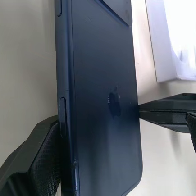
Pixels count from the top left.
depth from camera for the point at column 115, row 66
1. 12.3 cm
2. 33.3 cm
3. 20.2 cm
1

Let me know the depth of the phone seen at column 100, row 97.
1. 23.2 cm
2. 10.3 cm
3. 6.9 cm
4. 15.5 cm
2

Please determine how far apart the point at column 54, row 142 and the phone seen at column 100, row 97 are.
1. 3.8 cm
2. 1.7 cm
1

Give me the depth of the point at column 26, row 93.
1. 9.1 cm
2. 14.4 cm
1

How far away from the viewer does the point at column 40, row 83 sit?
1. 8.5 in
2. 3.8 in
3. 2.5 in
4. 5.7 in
2

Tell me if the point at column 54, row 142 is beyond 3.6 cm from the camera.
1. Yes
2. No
1

